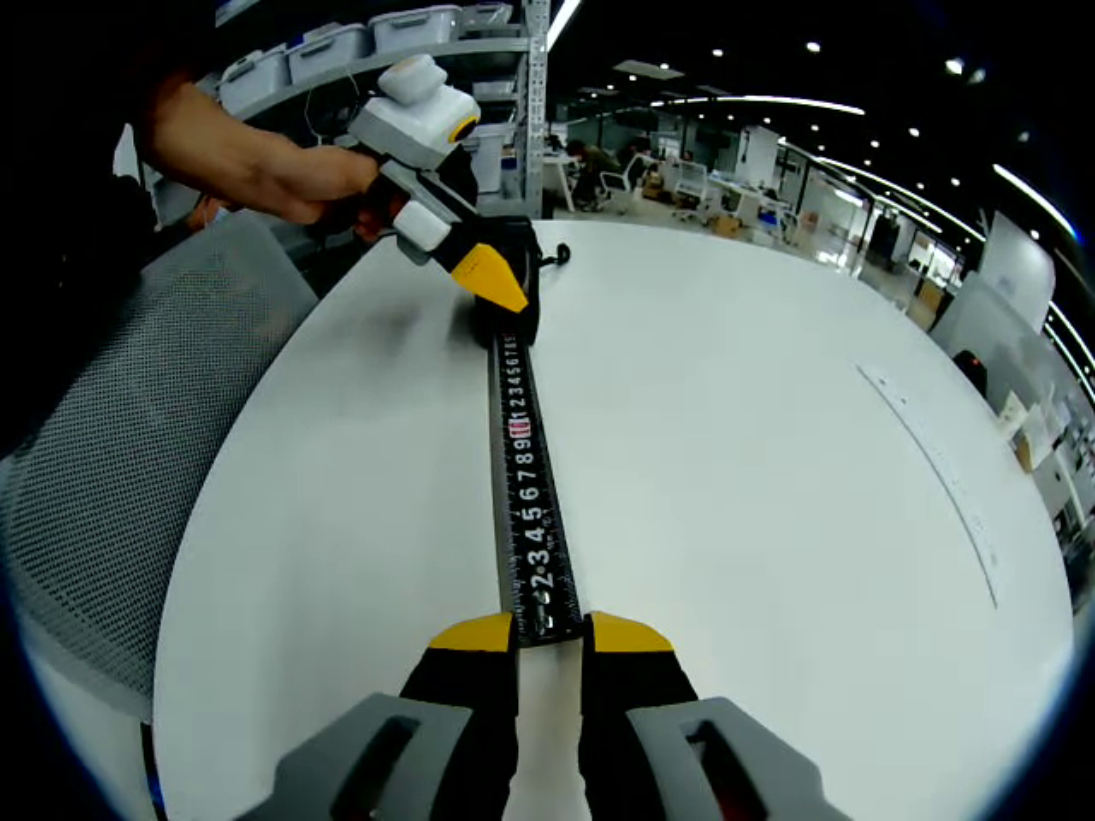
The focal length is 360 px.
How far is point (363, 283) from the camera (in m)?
0.346
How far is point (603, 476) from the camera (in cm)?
17.6
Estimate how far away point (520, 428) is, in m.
0.177
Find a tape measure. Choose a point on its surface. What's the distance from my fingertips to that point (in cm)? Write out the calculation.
Where the fingertips would meet: pixel (563, 601), depth ≈ 12.5 cm
Tape measure: pixel (534, 560), depth ≈ 12.5 cm
Ahead = object depth - fingertip depth = 12.5 - 12.5 = 0.0 cm
Right of the fingertips ≈ -1.1 cm
Down from the fingertips ≈ -1.7 cm
Straight-line distance = sqrt(ahead^2 + right^2 + down^2) = sqrt(0.0^2 + (-1.1)^2 + (-1.7)^2) = 2.0 cm
